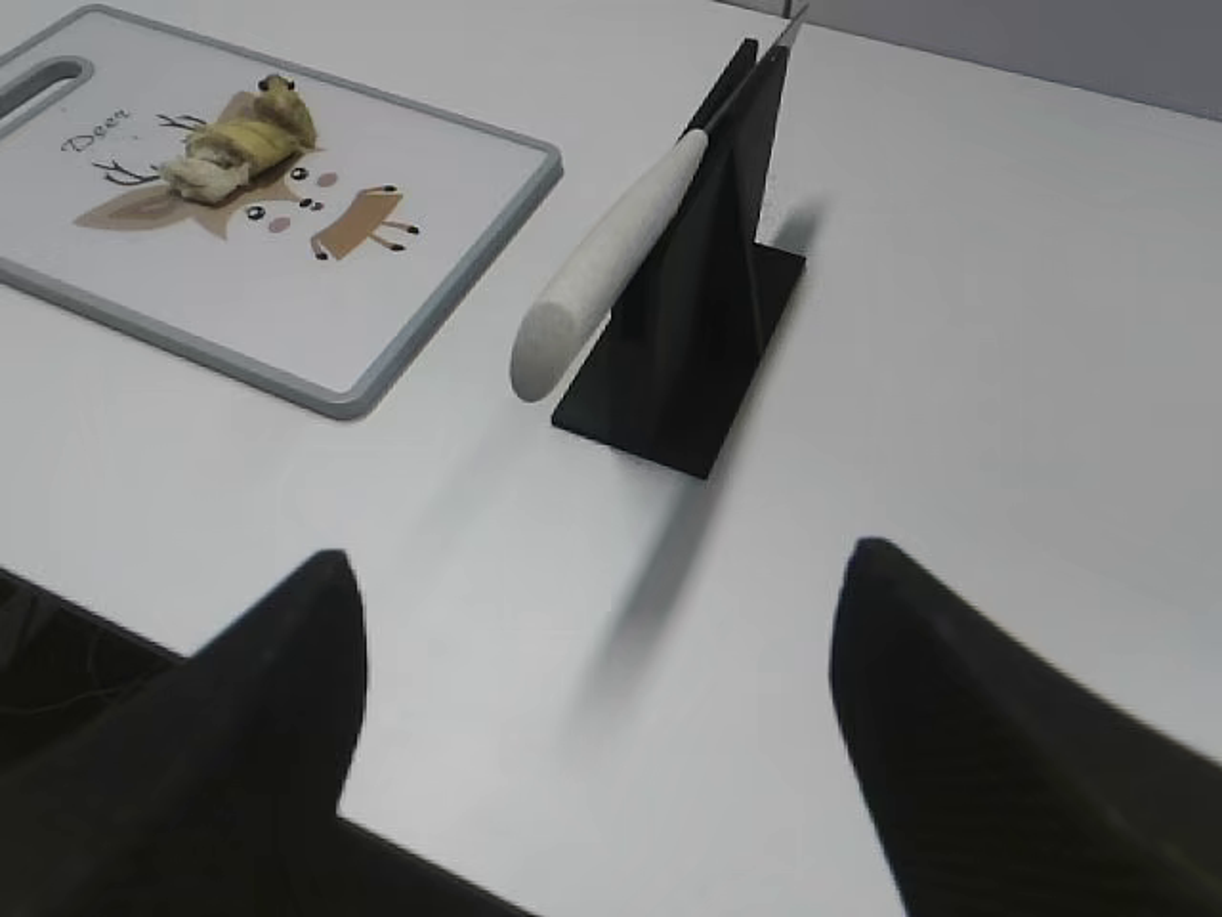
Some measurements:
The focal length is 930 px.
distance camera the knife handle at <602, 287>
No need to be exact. About 29 cm from the camera.
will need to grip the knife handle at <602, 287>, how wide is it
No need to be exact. Roughly 2 cm.
